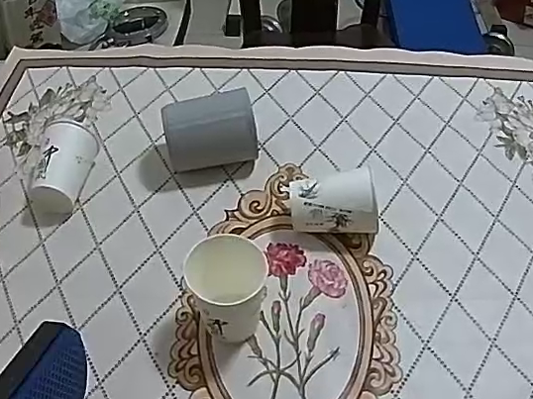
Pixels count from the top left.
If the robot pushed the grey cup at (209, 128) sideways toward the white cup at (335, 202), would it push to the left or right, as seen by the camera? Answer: right
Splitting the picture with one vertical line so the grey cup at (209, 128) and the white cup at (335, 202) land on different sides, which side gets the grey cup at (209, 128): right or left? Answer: left
